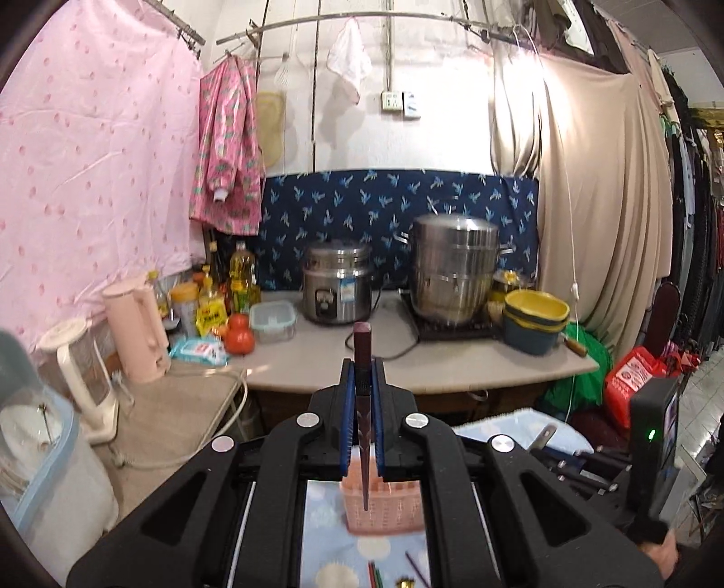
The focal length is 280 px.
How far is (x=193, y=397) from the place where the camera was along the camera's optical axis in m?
0.509

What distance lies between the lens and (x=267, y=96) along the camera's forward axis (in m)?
0.973

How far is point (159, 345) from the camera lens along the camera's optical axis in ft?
1.697

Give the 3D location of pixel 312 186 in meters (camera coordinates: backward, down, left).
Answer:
(-1.027, -0.423, 0.198)

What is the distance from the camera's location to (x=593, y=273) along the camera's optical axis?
91.6 cm

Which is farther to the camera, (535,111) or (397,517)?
(535,111)

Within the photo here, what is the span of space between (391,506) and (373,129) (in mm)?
1243

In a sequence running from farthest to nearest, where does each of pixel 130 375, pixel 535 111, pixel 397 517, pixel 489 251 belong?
pixel 535 111, pixel 489 251, pixel 130 375, pixel 397 517

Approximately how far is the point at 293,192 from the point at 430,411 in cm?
93.2

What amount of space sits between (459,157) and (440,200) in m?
0.266

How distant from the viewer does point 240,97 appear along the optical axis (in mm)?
790

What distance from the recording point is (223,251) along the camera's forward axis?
1.061m

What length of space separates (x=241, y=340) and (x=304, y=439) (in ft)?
2.435

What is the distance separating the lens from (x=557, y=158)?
78.2 cm

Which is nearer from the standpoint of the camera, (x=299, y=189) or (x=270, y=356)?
(x=270, y=356)

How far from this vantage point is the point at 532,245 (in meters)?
0.982

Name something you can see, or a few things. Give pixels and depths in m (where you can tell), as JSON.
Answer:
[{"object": "basket", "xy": [384, 510], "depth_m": 0.279}, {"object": "chopstick", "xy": [362, 362]}]

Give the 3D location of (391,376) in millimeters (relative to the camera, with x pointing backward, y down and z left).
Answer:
(-671, 208, -71)
